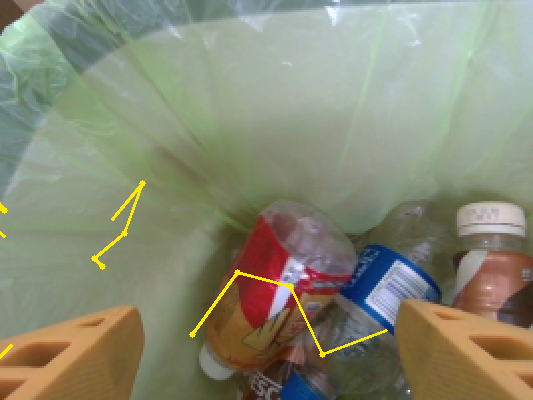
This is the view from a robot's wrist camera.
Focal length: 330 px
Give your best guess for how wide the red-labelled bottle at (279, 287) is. roughly 5.6 centimeters
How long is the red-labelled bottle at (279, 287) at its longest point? roughly 12.2 centimeters
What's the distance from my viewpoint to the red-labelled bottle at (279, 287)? roughly 17.3 centimeters
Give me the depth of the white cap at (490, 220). roughly 17.2 centimeters
